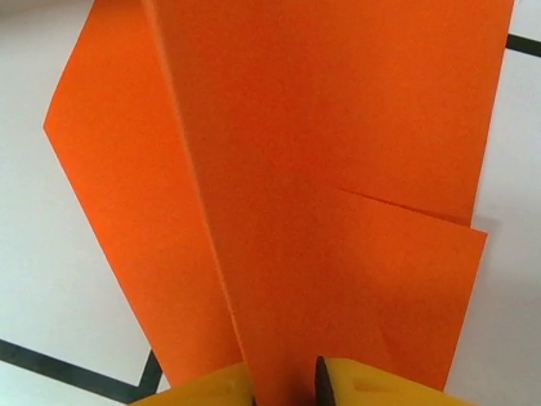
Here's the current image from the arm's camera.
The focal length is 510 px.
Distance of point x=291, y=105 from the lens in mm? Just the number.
113

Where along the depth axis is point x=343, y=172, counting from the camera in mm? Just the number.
110

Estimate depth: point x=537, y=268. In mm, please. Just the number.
106

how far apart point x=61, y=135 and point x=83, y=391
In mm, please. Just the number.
56

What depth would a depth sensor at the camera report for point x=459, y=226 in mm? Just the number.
108

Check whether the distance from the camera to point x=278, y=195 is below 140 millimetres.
Yes

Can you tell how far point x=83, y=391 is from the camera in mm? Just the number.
106

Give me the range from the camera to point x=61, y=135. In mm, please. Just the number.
117

